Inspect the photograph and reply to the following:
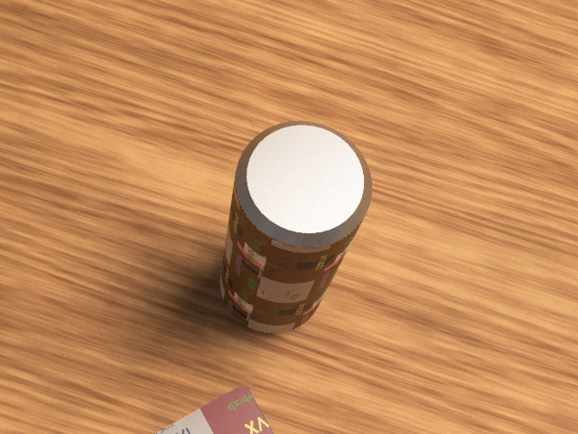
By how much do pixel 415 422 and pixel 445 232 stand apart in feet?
0.34

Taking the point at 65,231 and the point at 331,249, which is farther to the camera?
the point at 65,231

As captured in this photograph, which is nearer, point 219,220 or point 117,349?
point 117,349

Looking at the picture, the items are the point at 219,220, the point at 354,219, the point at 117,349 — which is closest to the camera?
the point at 354,219

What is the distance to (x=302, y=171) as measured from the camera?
0.34 meters

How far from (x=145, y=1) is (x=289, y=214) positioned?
0.24 meters

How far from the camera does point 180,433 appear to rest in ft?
1.41

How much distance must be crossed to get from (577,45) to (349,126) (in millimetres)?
155

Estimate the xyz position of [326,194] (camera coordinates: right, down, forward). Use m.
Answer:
(0.014, -0.008, 0.339)

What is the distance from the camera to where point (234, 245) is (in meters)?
0.38

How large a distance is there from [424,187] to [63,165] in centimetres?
19.5

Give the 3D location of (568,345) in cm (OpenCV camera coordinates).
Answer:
(14.7, 6.7, 47.0)

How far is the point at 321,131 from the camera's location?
349mm

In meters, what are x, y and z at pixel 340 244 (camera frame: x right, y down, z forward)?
(0.020, 0.011, 0.345)

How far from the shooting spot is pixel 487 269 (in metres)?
0.48

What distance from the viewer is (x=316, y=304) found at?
0.43 metres

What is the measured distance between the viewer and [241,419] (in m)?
0.43

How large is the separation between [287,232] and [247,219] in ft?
0.05

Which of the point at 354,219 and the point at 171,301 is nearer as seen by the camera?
the point at 354,219

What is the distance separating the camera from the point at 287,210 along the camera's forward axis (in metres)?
0.34

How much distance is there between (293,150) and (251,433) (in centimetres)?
15.9

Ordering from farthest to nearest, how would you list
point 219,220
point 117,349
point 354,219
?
point 219,220 → point 117,349 → point 354,219

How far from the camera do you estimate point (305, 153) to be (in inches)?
13.56
